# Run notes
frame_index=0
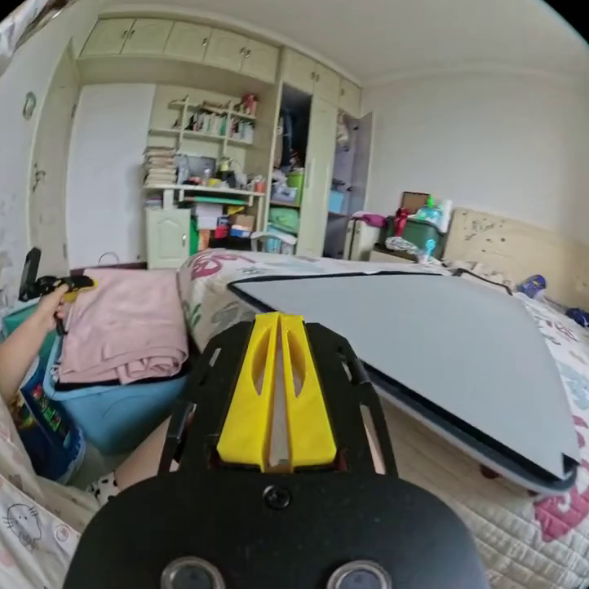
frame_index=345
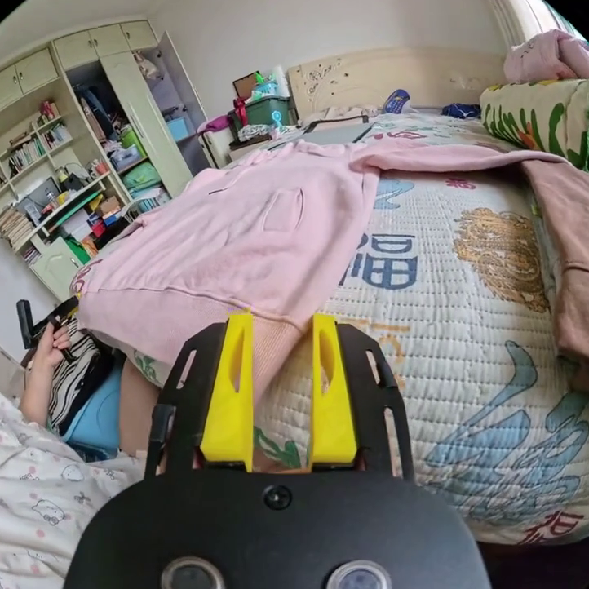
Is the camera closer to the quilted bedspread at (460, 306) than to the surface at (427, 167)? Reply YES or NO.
YES
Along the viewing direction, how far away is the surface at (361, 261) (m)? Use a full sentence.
The surface at (361, 261) appears at a camera distance of 0.26 metres.
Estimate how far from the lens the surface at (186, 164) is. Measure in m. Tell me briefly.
The surface at (186, 164) sits 2.80 metres from the camera.
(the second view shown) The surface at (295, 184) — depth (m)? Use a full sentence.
The z-distance from the camera to the surface at (295, 184) is 0.44 metres.
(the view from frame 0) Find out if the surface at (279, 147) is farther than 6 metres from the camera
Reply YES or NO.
NO
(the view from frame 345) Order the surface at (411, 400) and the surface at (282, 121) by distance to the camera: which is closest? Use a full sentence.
For the surface at (411, 400) versus the surface at (282, 121), closer to the camera is the surface at (411, 400).
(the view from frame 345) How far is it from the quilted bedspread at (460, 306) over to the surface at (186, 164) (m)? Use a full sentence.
Taking depth into account, the quilted bedspread at (460, 306) and the surface at (186, 164) are 3.62 metres apart.
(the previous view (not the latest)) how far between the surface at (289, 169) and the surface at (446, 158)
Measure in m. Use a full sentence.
The direct distance between the surface at (289, 169) and the surface at (446, 158) works out to 2.05 metres.
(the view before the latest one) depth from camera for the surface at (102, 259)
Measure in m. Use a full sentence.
From where the picture was taken, the surface at (102, 259) is about 2.25 metres away.
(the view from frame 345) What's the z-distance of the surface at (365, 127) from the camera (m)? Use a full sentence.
Along the camera's viewing axis, the surface at (365, 127) is 1.10 metres out.
